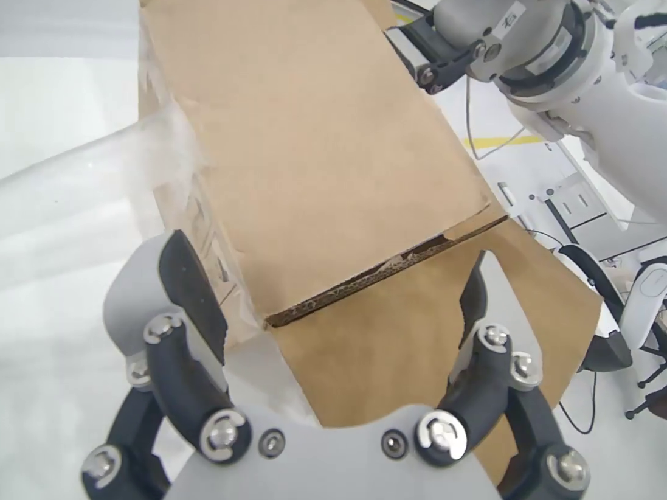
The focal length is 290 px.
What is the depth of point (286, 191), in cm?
15.5
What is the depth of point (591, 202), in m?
2.335
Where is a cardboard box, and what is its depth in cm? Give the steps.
Pixel: (363, 193)
Edge pixels: (218, 245), (430, 99)
Size in pixels = sqrt((430 - 218)**2 + (245 - 99)**2) = 257 px
Actual size ~ 13.8 cm
Distance from the camera = focal length * actual size / size in pixels = 290 * 13.8 / 257 = 15.6 cm
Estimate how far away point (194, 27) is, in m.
0.180
